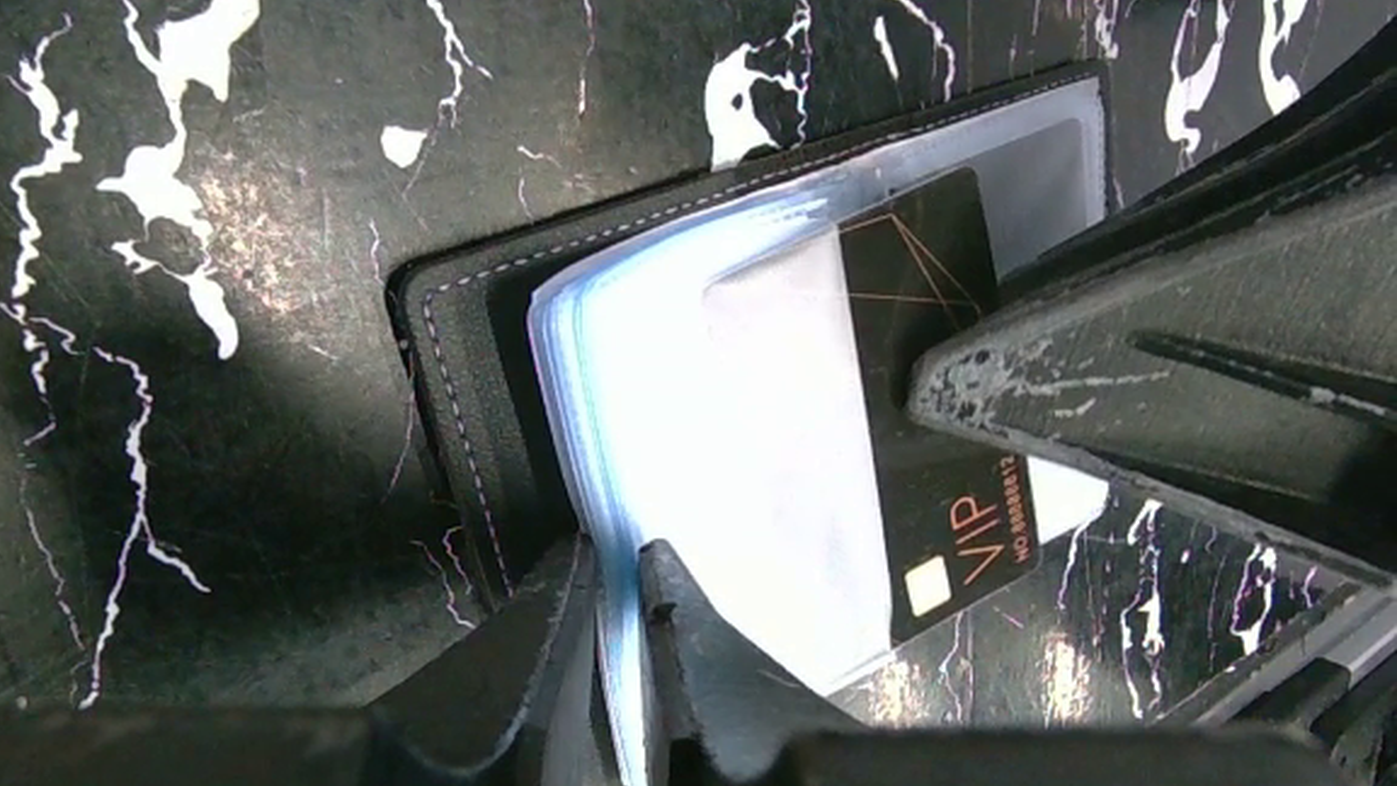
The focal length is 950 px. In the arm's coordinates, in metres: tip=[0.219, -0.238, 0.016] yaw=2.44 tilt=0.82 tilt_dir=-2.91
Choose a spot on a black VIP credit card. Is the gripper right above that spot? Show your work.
Black VIP credit card: pixel (956, 513)
Where the gripper would land: (612, 561)
Offset right in the image ≈ 0.072 m
Offset up in the image ≈ -0.001 m
Image right, in the arm's axes = (cos(yaw), sin(yaw)) = (cos(2.44), sin(2.44)) = (-0.764, 0.645)
Image up, in the arm's axes = (-sin(yaw), cos(yaw)) = (-0.645, -0.764)
Move = offset right * image right + offset up * image up = 0.072 * (-0.764, 0.645) + (-0.001) * (-0.645, -0.764) = (-0.054, 0.047) m
Goal = tip + move = (0.219, -0.238) + (-0.054, 0.047) = (0.165, -0.191) m
Length of the move = sqrt((-0.054)^2 + 0.047^2) = 0.072 m
Lined up (within 0.02 m)? 0.072 >= 0.02, so no
